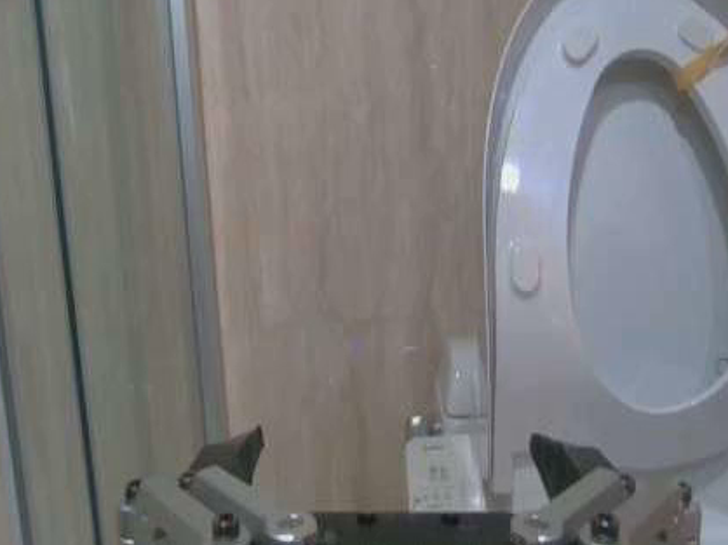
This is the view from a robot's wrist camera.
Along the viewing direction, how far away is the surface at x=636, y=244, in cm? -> 67.2 centimeters
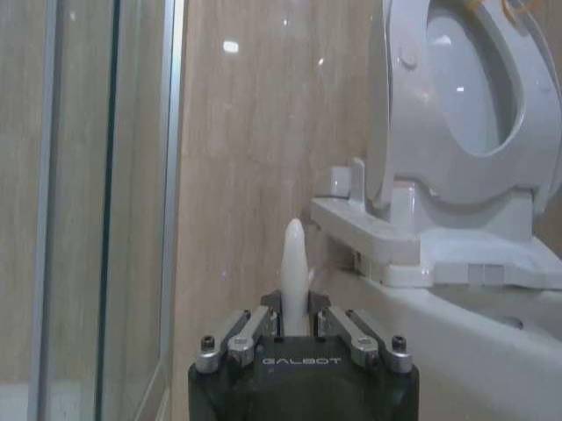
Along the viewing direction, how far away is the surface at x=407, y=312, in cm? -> 39.3 centimeters
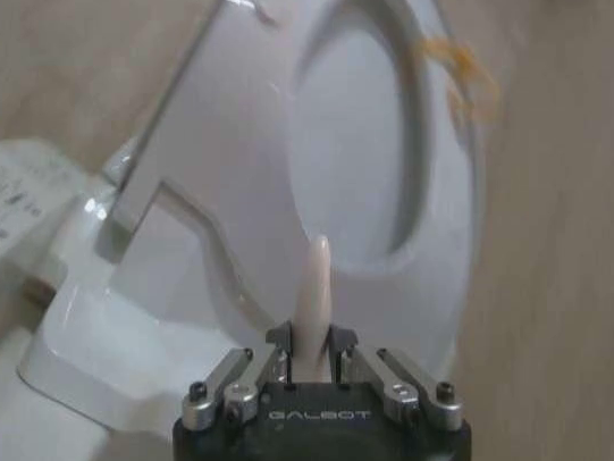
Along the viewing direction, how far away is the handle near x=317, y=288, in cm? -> 18.8 centimeters
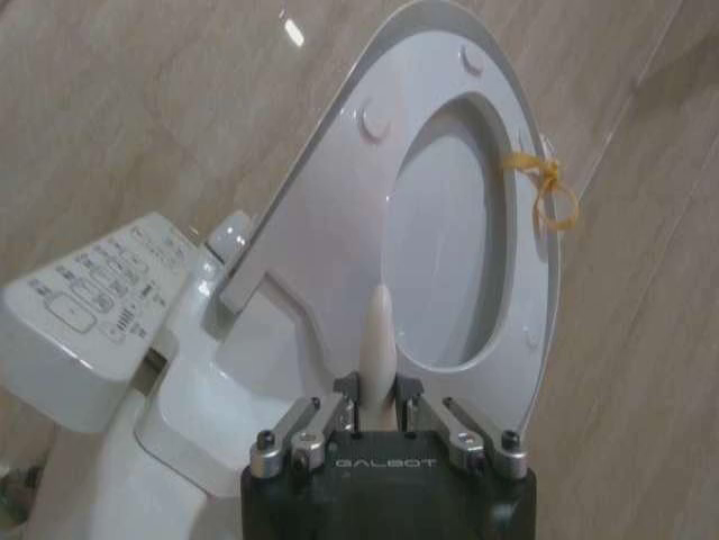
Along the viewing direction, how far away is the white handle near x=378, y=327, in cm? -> 19.3 centimeters
